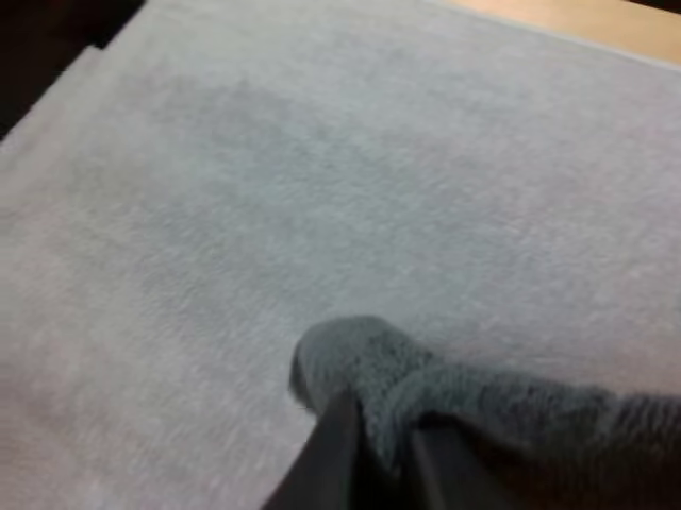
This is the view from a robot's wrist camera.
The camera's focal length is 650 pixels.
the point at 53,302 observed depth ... 52.7 cm
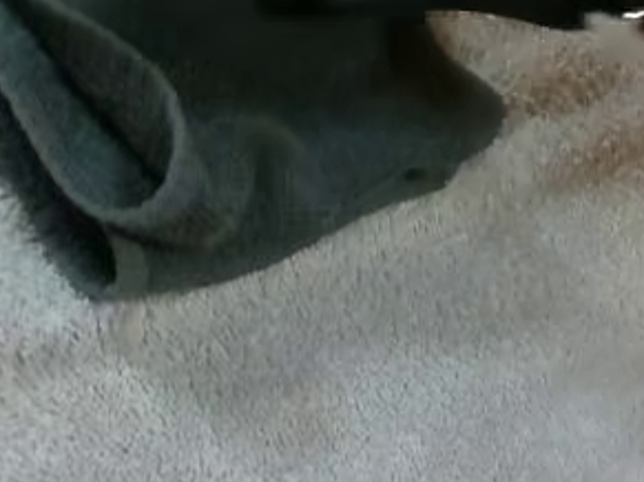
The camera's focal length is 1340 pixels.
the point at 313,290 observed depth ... 37.5 cm
